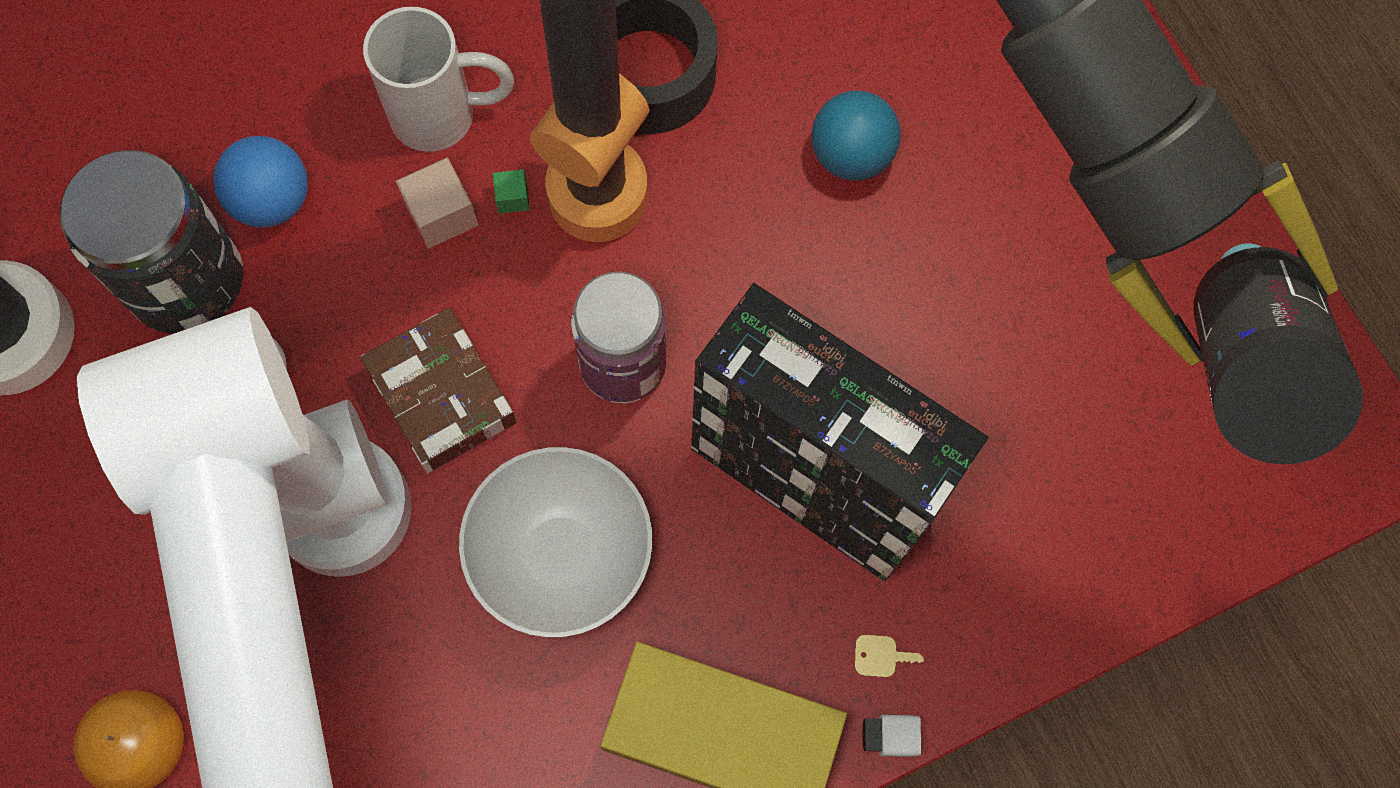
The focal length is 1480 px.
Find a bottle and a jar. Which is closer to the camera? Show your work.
Bottle: pixel (1274, 357), depth: about 66.7 cm
Jar: pixel (620, 337), depth: about 97.3 cm
Compare the depths: 66.7 < 97.3
Answer: bottle
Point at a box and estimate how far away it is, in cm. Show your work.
Location: (438, 390)
Opposite edges: (405, 331), (472, 447)
Size in the image = sqrt((472 - 405)^2 + (447 - 331)^2) = 134 px
True size: about 9.9 cm
Depth = focal length * true size / size in the image = 1480 * 9.9 / 134 = 109.3 cm
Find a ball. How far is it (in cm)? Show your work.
Location: (260, 181)
Opposite edges: (239, 140), (280, 222)
Size in the image = sqrt((280 - 239)^2 + (222 - 140)^2) = 92 px
True size: about 6.4 cm
Depth = focal length * true size / size in the image = 1480 * 6.4 / 92 = 103.0 cm
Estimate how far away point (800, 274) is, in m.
1.107
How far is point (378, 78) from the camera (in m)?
1.039
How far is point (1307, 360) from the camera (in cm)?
66.5
